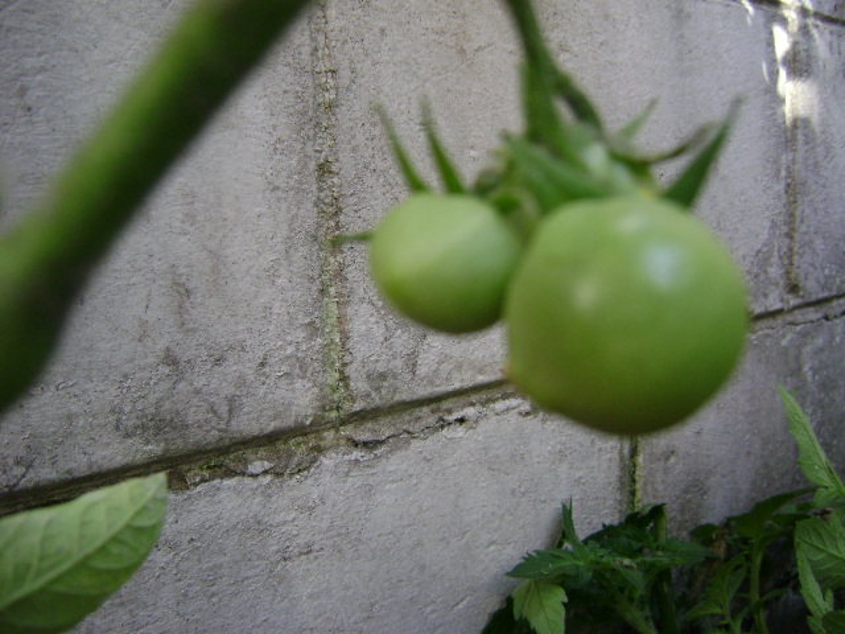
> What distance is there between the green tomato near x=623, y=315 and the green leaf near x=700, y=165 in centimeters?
about 3.3 centimetres
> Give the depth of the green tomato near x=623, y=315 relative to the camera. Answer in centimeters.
about 19.0 centimetres
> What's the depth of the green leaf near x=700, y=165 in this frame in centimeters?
about 20.0 centimetres
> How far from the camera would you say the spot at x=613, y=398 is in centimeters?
about 19.1 centimetres
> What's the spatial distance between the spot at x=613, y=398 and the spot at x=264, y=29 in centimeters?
about 8.9 centimetres
